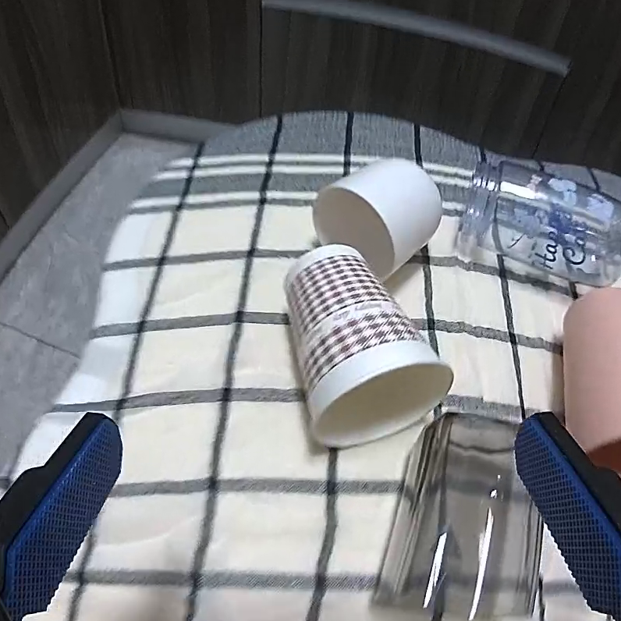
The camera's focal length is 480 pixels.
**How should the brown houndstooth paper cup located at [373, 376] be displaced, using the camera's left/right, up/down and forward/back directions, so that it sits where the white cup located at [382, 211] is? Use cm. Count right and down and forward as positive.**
(1.3, -8.1, 6.9)

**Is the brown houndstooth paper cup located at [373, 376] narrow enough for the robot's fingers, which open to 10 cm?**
Yes.

